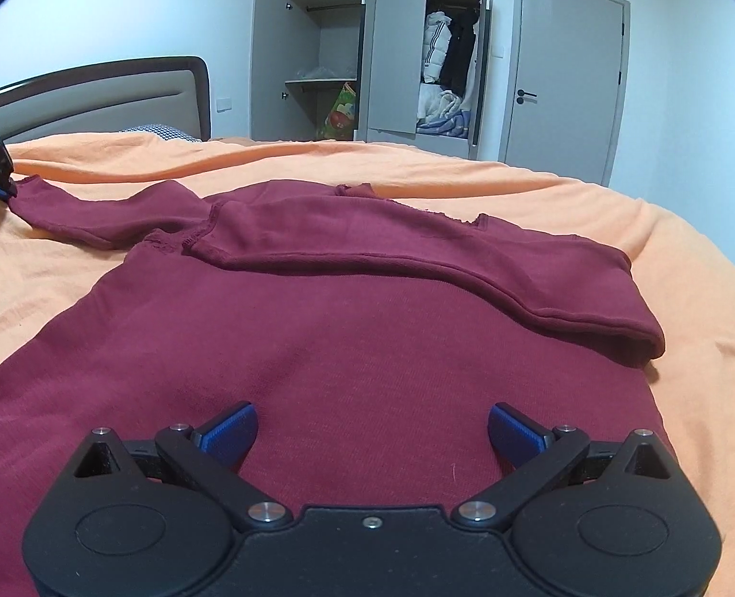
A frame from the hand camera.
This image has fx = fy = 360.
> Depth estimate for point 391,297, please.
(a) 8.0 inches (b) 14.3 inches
(a)
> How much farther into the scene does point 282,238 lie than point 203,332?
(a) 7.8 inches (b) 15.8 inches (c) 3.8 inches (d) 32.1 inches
(c)
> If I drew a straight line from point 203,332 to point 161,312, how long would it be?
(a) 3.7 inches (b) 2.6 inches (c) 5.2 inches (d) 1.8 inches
(d)
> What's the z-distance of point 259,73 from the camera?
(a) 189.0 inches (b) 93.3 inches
(b)
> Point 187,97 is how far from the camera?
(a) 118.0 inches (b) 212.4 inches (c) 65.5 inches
(c)
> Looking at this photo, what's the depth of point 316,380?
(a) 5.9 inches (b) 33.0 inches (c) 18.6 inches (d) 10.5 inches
(a)
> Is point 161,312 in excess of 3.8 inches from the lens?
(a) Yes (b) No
(a)
